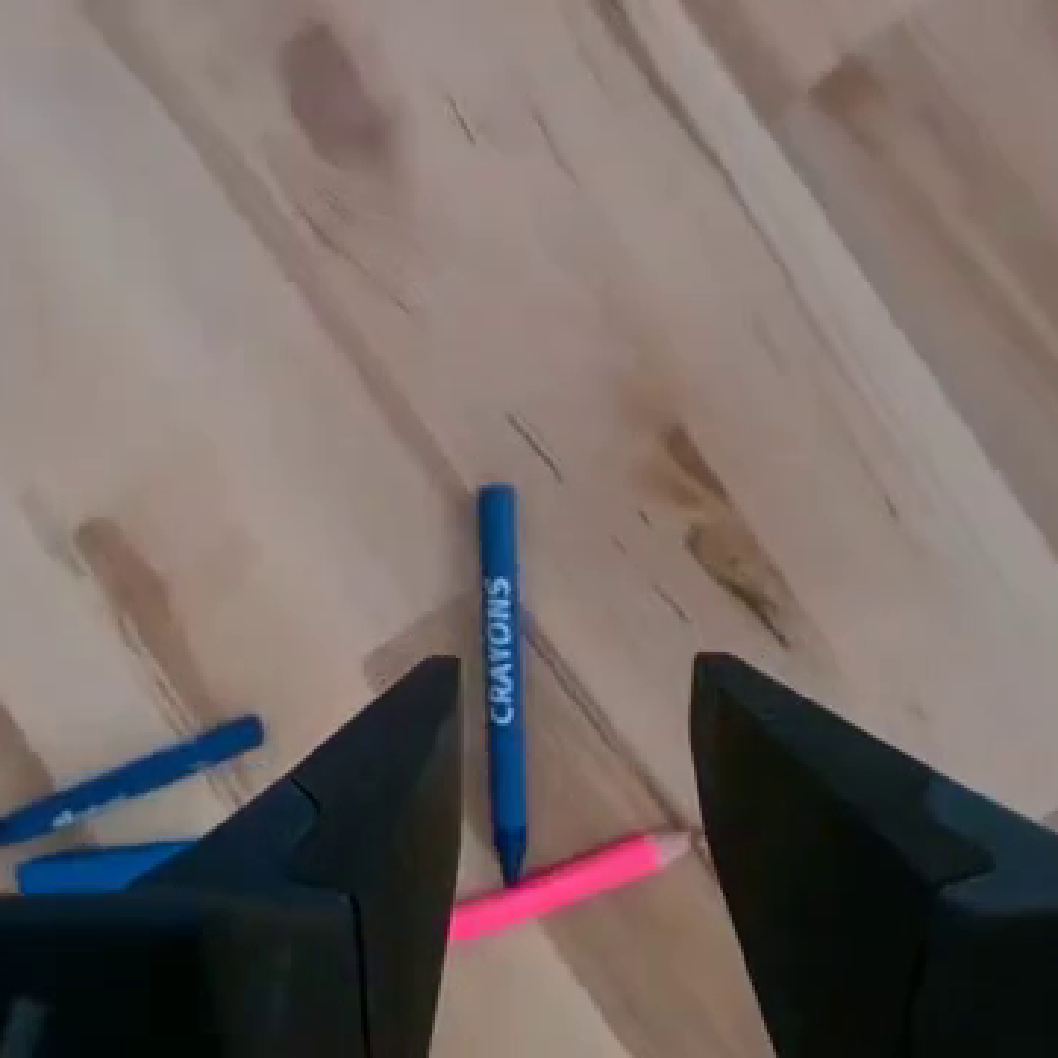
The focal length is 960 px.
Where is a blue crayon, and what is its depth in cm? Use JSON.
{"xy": [501, 642], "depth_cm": 20.2}
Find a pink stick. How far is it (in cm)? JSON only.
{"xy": [627, 862], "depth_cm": 20.7}
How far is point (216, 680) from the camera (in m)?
0.224
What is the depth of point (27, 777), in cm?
24.0
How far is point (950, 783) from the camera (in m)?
0.074
